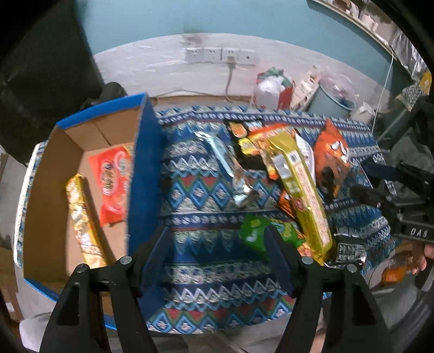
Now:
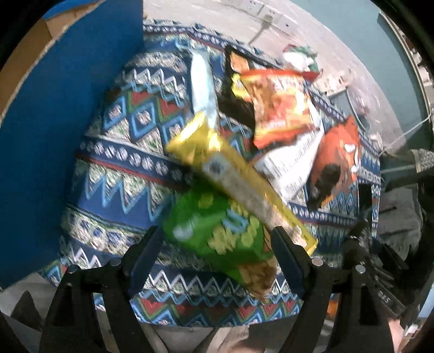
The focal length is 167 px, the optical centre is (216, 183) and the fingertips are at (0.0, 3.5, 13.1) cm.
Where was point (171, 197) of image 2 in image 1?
[235, 234]
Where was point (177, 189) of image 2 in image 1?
[237, 228]
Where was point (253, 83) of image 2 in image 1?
[258, 139]
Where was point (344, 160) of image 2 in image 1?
[333, 158]
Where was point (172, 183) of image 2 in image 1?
[232, 225]
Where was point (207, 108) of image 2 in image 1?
[236, 171]
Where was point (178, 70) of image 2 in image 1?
[202, 151]
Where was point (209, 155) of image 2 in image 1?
[248, 200]
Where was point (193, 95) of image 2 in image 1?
[222, 166]
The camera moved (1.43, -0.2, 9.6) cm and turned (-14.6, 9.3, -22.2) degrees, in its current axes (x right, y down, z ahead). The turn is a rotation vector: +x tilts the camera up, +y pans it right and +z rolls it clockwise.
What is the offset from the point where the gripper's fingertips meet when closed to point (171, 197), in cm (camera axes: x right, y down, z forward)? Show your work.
Same point in image 1: (235, 234)
Lens distortion: too large to triangulate
Depth by eye ~ 15.9 cm
Right of the camera = (x - centre x) * depth / focal length = (171 - 216) * 15.9 / 167 = -4.3 cm
Down from the camera = (y - centre y) * depth / focal length = (197 - 183) * 15.9 / 167 = 1.3 cm
Offset = (right, down, depth) - fingertips = (-4.3, 1.3, 15.9) - (0.0, 3.5, 13.1) = (-4.3, -2.2, 2.8) cm
Between the fingers? no
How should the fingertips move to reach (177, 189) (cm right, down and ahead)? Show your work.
Same point in image 1: (237, 228)
Lens distortion: small
With the camera's turn undone = (237, 228) rotated by (14.6, -9.3, 22.2) degrees = (200, 185)
Disparity in x = 200 - 177 = 23 px
Pixels from centre = 200 - 216 = -16 px
Depth = (focal length * move right - pixels from centre * move ahead) / disparity = (167 * 1.43 - (-16) * 9.6) / 23 = (238.81 - (-153.6)) / 23 = 392.41 / 23 = 17.1 cm
Right of the camera = (x - centre x) * depth / focal length = (177 - 216) * 17.1 / 167 = -4.0 cm
Down from the camera = (y - centre y) * depth / focal length = (189 - 183) * 17.1 / 167 = 0.6 cm
Offset = (right, down, depth) - fingertips = (-4.0, 0.6, 17.1) - (0.0, 3.5, 13.1) = (-4.0, -2.9, 4.0) cm
Between the fingers? no
